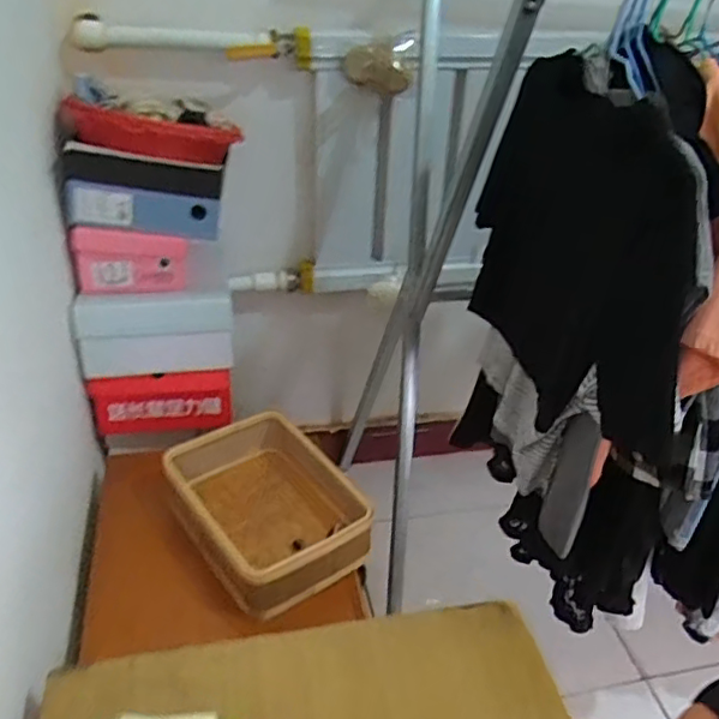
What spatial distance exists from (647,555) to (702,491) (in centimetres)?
23.5

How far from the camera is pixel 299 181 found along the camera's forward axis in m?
1.352

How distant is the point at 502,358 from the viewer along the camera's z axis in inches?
41.27

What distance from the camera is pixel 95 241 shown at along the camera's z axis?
1.050 meters

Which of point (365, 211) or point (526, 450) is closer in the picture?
point (526, 450)

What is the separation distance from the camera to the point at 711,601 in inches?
37.66

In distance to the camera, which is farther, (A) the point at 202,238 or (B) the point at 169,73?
(B) the point at 169,73

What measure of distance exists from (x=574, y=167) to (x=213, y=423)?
2.358 ft

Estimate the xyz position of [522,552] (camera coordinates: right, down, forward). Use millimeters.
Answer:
(284, 336, 1176)

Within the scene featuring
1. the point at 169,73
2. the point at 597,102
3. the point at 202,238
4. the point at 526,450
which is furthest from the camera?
the point at 169,73

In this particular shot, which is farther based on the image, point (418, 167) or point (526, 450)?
point (418, 167)

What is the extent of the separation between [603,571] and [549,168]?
614mm

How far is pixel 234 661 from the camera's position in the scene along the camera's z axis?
68.6cm

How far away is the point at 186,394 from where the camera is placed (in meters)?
1.143

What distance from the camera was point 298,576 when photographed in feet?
2.936

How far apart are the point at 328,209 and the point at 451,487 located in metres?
0.730

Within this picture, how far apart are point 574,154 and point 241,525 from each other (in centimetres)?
68.0

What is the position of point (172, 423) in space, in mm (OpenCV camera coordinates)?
(-321, 109, 1171)

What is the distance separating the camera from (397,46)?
118.0 cm

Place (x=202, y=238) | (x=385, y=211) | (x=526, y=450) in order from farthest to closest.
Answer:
(x=385, y=211)
(x=202, y=238)
(x=526, y=450)

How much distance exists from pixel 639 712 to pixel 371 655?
32.43 inches

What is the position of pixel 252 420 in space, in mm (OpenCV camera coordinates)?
(-169, 97, 1075)

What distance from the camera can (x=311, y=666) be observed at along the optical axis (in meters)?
0.690
